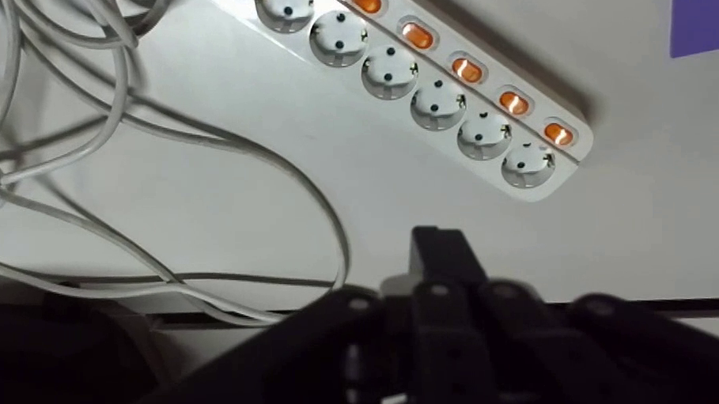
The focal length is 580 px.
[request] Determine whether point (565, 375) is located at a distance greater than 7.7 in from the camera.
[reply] no
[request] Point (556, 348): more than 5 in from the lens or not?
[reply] no
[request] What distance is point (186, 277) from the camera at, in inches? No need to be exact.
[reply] around 22 in
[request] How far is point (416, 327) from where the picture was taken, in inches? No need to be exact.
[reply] around 4 in
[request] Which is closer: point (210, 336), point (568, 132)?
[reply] point (568, 132)
